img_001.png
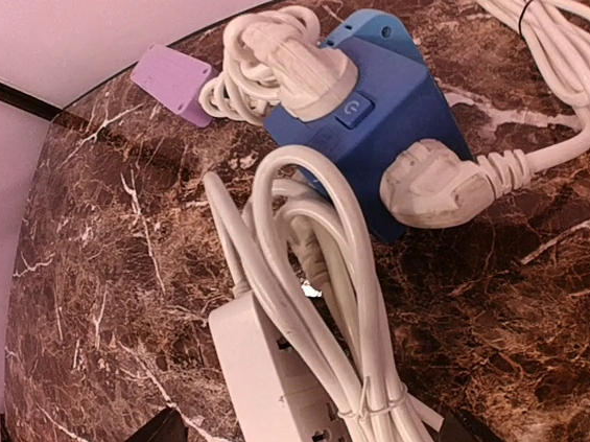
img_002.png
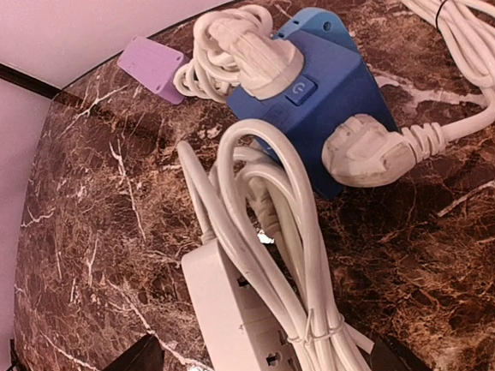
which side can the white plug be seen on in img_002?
right
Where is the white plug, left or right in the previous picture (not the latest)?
right
